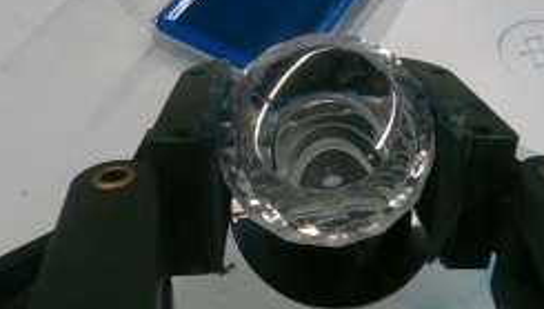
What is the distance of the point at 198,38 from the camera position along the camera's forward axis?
0.789ft

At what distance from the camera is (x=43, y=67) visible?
0.880 ft

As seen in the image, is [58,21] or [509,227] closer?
[509,227]

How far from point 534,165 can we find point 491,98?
6.06 inches

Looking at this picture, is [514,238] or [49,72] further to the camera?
[49,72]

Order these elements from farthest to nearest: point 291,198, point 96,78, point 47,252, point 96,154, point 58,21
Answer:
point 58,21, point 96,78, point 96,154, point 291,198, point 47,252

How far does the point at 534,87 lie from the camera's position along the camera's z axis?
0.217m

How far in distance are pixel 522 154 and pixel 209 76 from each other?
0.158 meters

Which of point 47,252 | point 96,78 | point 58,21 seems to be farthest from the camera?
point 58,21

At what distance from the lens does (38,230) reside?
222 millimetres

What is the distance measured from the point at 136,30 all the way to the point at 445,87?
0.214 m

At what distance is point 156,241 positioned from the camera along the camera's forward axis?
0.066 metres

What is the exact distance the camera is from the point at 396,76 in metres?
0.093

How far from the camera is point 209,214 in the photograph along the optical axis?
0.278 ft

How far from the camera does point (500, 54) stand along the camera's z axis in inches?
8.93

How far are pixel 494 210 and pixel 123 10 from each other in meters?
0.250

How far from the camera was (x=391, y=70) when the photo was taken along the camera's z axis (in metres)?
0.093

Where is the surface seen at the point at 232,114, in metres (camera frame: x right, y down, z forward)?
(-0.008, -0.008, 0.093)

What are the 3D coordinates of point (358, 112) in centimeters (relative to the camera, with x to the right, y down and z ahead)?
(1.7, -0.8, 9.3)

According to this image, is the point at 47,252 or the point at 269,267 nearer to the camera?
the point at 47,252

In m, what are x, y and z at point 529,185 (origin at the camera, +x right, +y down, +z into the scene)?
(0.040, 0.005, 0.074)

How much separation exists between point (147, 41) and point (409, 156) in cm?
21.0

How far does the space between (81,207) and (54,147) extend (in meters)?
0.188
